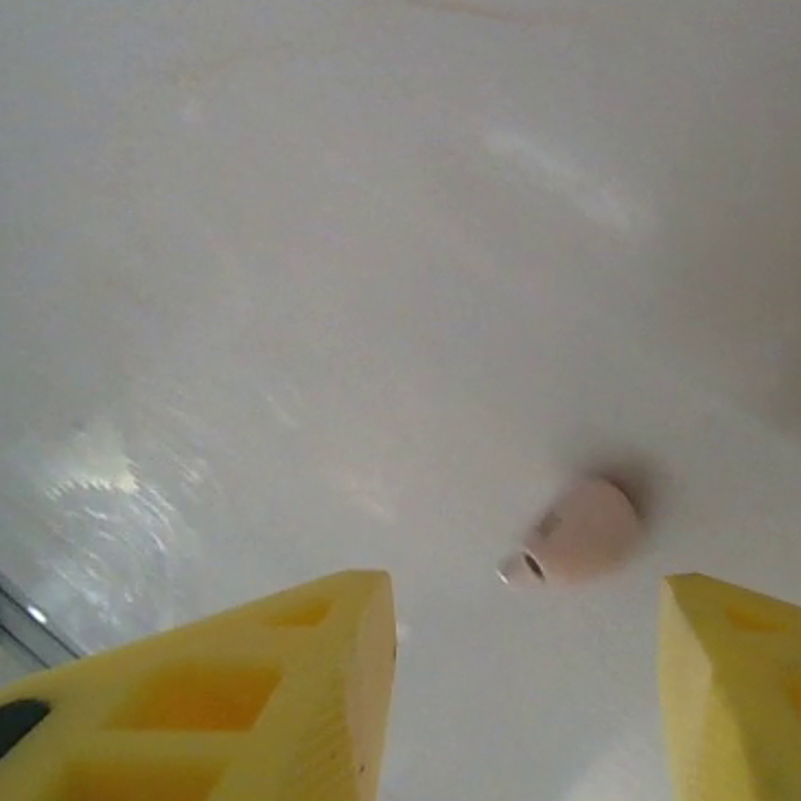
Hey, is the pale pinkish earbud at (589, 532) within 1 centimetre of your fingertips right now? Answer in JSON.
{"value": false}
